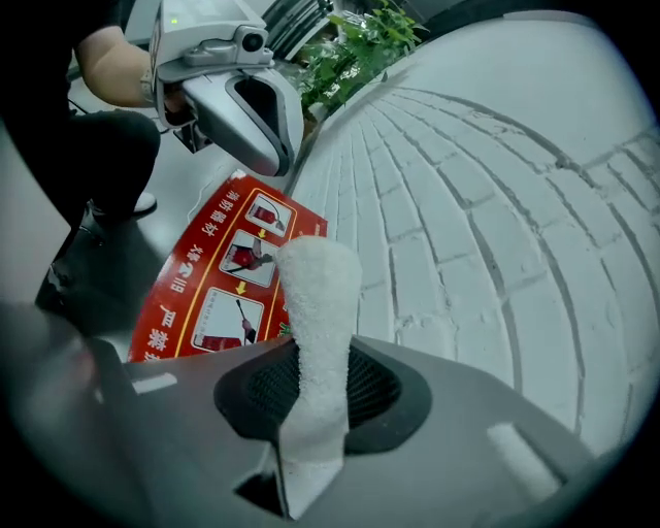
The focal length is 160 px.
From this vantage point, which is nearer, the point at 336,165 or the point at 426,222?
the point at 426,222

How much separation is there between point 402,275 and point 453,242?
0.262ft

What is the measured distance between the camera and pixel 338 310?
8.9 cm

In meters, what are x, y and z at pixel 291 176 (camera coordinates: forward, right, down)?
(1.141, -0.299, -0.639)

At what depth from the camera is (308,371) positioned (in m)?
0.076

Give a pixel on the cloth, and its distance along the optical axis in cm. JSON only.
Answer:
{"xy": [321, 310], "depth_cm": 8.7}

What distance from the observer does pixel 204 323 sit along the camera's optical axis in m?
0.118

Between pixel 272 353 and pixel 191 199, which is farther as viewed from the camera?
pixel 191 199

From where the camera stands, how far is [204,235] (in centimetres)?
14.8

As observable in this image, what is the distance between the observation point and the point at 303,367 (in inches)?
3.07

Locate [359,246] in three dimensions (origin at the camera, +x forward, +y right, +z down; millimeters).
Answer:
(298, 59, -20)

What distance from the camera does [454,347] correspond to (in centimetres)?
12.0

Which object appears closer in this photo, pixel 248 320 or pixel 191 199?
pixel 248 320

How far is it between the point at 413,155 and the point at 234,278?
1.344 ft

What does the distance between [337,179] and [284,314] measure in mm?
507

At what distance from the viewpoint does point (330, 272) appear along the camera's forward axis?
0.096m

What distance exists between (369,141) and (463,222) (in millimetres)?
503

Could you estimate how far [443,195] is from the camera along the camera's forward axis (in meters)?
0.200
